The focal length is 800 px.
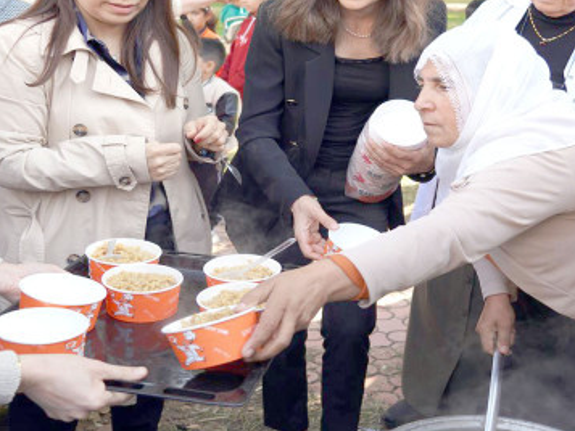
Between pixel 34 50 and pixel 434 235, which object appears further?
pixel 34 50

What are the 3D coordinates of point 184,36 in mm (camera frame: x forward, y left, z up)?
(3040, 388, 679)

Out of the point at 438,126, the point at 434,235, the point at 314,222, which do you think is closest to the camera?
the point at 434,235

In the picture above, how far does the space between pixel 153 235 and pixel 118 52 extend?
2.13ft

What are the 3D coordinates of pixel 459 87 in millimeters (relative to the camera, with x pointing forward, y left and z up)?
(2249, -487, 361)

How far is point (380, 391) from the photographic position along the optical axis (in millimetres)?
3935

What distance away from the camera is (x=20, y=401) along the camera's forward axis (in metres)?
2.54

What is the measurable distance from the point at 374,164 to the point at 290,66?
51 centimetres

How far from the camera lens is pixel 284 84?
9.93 ft

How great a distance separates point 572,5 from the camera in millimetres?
3113

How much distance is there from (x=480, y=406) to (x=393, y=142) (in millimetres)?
1120

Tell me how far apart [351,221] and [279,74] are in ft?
2.01

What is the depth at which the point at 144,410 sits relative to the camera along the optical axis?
2882mm

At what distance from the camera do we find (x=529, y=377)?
2.77 meters

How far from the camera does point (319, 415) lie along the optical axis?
367 cm

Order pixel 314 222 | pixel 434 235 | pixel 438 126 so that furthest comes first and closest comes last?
pixel 314 222
pixel 438 126
pixel 434 235

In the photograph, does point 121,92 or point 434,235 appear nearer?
point 434,235

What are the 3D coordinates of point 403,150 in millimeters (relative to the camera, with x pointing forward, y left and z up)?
(2646, -385, 216)

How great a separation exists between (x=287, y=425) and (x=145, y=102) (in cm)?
135

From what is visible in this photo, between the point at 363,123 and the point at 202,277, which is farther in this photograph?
the point at 363,123

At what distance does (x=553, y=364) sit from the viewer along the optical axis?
8.77 feet

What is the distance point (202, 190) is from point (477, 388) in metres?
1.31

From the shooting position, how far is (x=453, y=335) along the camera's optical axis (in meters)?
3.03
